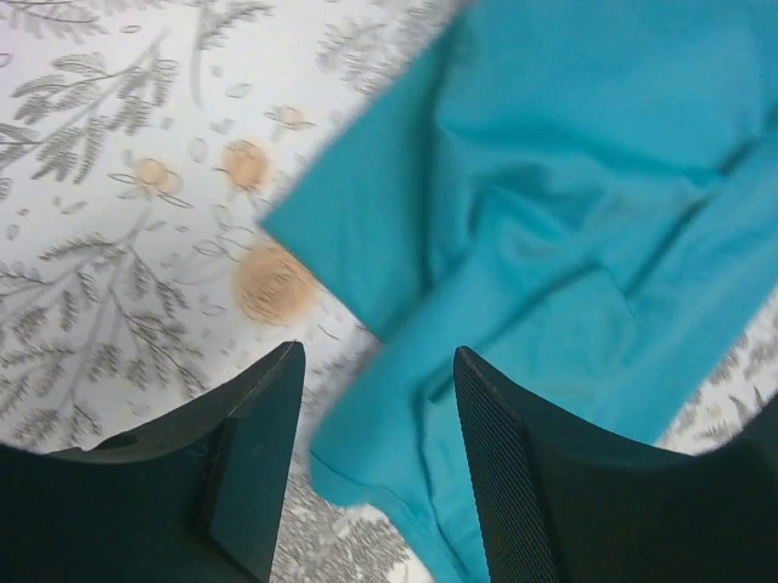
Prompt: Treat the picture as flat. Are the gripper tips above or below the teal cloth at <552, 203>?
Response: below

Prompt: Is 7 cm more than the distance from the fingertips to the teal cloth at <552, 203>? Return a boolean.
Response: false

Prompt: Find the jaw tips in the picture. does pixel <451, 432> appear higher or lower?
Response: lower

